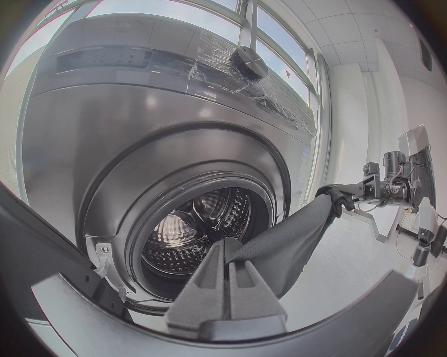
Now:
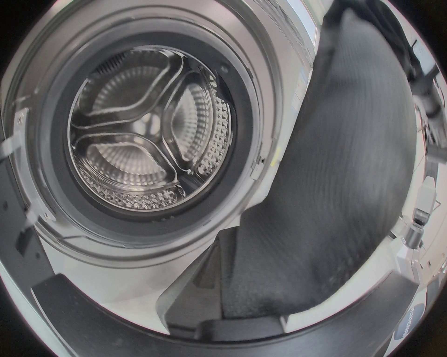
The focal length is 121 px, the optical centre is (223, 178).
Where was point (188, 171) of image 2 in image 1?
[215, 227]
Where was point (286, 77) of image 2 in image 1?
[291, 166]
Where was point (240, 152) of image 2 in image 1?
[259, 228]
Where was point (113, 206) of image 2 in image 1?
[168, 274]
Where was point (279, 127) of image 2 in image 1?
[288, 202]
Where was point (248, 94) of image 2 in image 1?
[263, 200]
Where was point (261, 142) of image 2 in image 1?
[274, 219]
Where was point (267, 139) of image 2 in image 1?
[280, 214]
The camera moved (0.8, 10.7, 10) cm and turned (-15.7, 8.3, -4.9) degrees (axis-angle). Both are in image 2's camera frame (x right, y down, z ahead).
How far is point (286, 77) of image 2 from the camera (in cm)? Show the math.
Same point in image 1: (291, 166)
Lens distortion: too large to triangulate
Estimated depth: about 17.5 cm
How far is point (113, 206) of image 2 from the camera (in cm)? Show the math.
Same point in image 1: (168, 274)
Lens distortion: too large to triangulate
Estimated depth: about 17.2 cm
